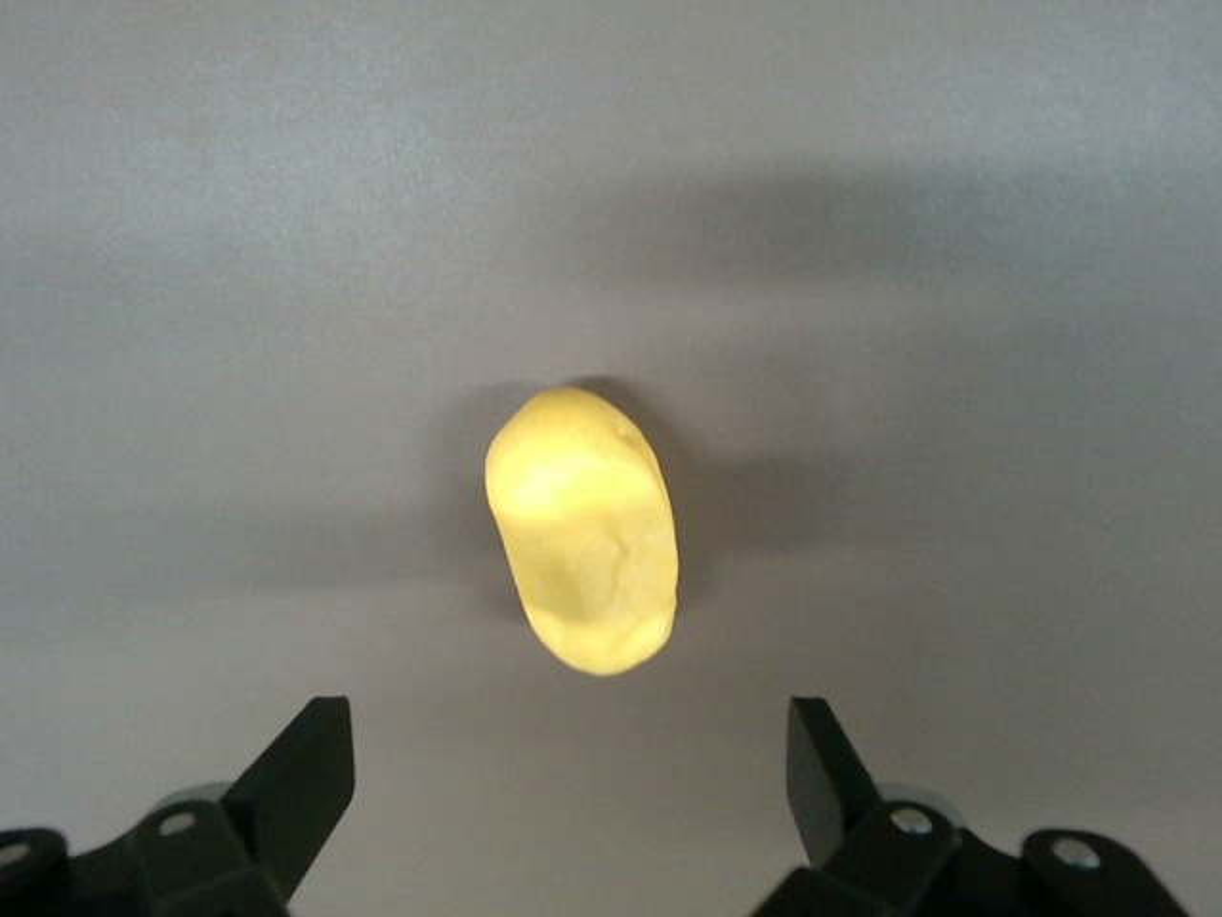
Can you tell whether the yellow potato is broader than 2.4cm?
yep
